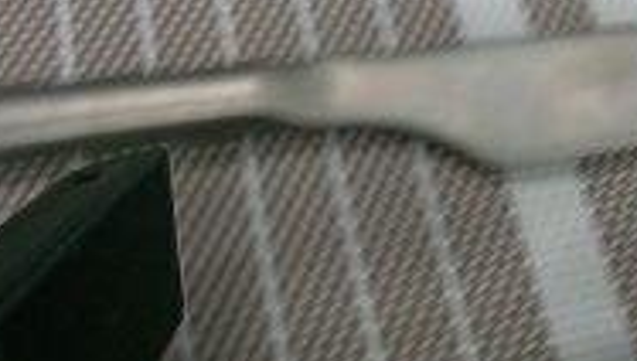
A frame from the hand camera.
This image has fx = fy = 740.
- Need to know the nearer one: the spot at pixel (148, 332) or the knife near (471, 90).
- the spot at pixel (148, 332)
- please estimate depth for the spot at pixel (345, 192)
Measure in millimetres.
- approximately 112 millimetres
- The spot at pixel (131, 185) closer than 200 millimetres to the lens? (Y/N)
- Y
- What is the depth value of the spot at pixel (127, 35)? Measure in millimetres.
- approximately 124 millimetres
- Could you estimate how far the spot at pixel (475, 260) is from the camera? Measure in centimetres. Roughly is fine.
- approximately 11 centimetres
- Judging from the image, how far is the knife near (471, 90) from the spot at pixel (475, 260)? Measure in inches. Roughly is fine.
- approximately 1 inch
